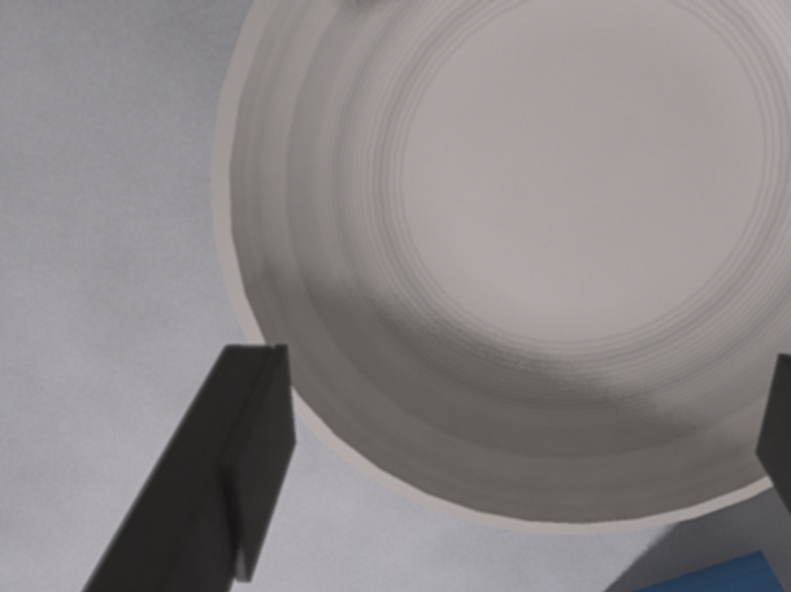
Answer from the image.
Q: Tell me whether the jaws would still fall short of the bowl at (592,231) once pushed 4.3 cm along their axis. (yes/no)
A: yes
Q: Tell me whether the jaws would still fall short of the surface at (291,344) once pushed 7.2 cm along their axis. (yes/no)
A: no
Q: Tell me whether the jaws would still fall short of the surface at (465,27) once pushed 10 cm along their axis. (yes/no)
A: no
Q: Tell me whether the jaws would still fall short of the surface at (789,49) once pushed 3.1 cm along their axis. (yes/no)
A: yes
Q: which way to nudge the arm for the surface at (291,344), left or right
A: left
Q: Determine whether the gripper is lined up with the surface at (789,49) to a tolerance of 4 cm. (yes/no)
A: no
